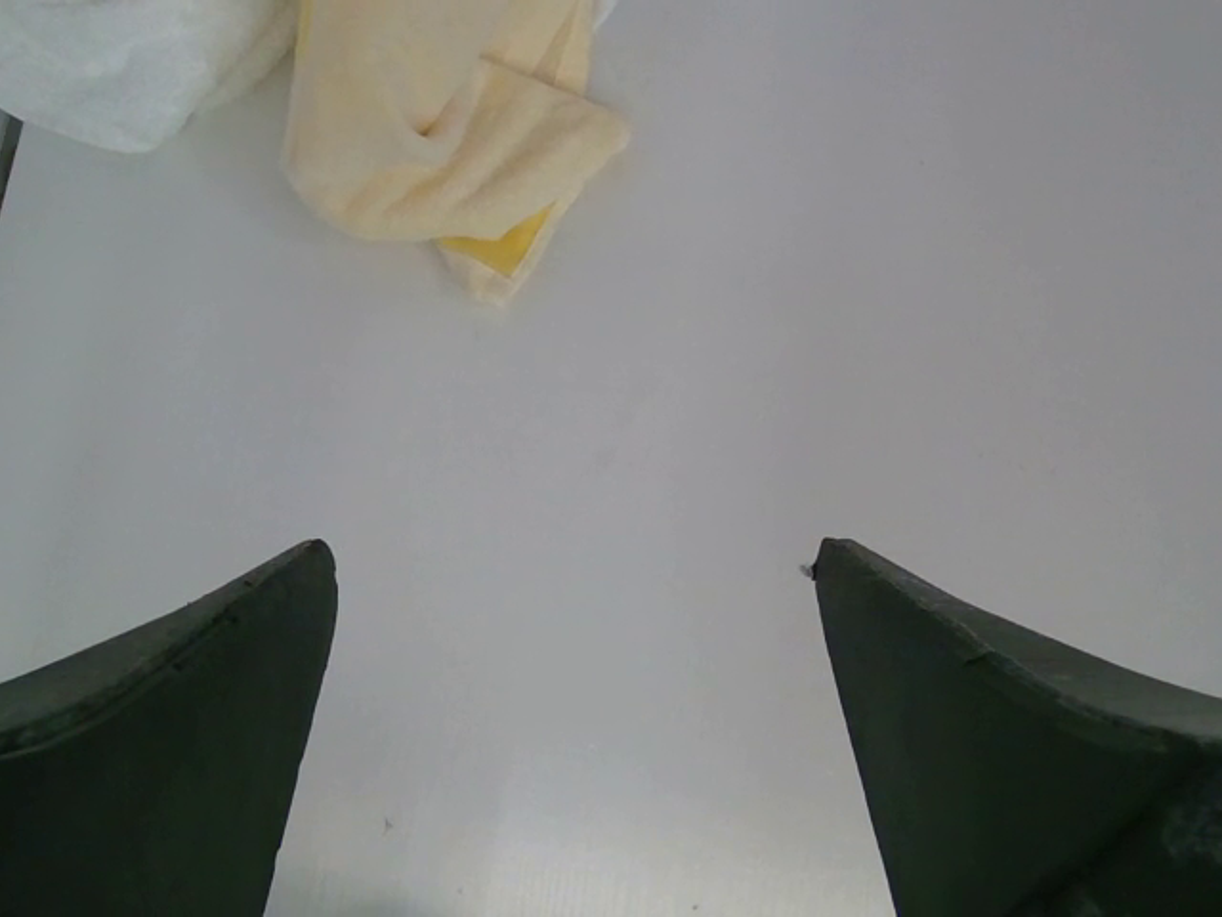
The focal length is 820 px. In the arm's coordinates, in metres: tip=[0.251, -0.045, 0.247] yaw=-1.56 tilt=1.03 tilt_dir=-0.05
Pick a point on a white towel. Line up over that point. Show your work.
White towel: pixel (96, 58)
Where the gripper would land: (537, 575)
Gap right in the picture ≈ -0.203 m
Gap up in the picture ≈ 0.237 m
Picture right, in the arm's axes = (cos(yaw), sin(yaw)) = (cos(-1.56), sin(-1.56)) = (0.011, -1.000)
Picture up, in the arm's axes = (-sin(yaw), cos(yaw)) = (1.000, 0.011)
Move = gap right * picture right + gap up * picture up = -0.203 * (0.011, -1.000) + 0.237 * (1.000, 0.011) = (0.235, 0.206) m
Target = tip + move = (0.251, -0.045) + (0.235, 0.206) = (0.486, 0.161) m
Length of the move = sqrt(0.235^2 + 0.206^2) = 0.313 m
Lined up before the move (within 0.02 m)? 0.313 >= 0.02, so no
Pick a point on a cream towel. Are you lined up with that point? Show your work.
Cream towel: pixel (440, 125)
Where the gripper would land: (537, 575)
Gap right in the picture ≈ -0.043 m
Gap up in the picture ≈ 0.189 m
Picture right, in the arm's axes = (cos(yaw), sin(yaw)) = (cos(-1.56), sin(-1.56)) = (0.011, -1.000)
Picture up, in the arm's axes = (-sin(yaw), cos(yaw)) = (1.000, 0.011)
Move = gap right * picture right + gap up * picture up = -0.043 * (0.011, -1.000) + 0.189 * (1.000, 0.011) = (0.189, 0.045) m
Target = tip + move = (0.251, -0.045) + (0.189, 0.045) = (0.440, 0.000) m
Length of the move = sqrt(0.189^2 + 0.045^2) = 0.194 m
Lined up (within 0.02 m)? 0.194 >= 0.02, so no
